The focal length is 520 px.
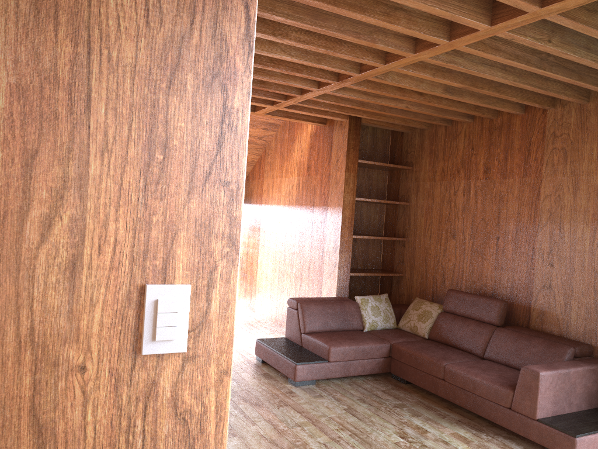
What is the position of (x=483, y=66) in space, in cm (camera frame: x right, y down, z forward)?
(111, -101, 327)

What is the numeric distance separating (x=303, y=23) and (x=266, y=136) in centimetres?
397

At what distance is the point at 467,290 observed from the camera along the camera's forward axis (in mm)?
4734

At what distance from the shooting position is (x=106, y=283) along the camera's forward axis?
0.89m

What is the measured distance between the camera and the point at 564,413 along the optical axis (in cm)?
328

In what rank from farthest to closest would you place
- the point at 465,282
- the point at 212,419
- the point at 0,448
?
the point at 465,282 → the point at 212,419 → the point at 0,448

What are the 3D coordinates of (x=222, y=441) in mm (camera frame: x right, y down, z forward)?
(-166, 418, 1011)

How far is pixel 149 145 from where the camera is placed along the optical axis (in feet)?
3.00

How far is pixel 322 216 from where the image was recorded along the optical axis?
17.8 ft

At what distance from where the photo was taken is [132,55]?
894 mm

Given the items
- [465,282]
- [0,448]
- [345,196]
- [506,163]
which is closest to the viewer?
[0,448]

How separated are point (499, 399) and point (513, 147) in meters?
2.11

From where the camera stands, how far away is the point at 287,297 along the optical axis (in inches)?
238

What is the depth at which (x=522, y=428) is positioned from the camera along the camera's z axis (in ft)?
10.6

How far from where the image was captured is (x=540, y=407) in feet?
10.4

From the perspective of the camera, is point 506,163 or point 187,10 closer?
point 187,10

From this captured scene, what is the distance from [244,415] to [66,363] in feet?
8.79

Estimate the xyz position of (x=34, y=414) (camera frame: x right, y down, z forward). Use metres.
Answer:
(-0.45, 0.31, 0.85)

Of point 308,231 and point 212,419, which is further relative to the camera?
point 308,231

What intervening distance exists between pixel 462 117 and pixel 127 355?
171 inches

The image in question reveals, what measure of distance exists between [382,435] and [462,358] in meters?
1.12

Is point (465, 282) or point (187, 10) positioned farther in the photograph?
point (465, 282)

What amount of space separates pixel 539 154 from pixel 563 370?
175 centimetres
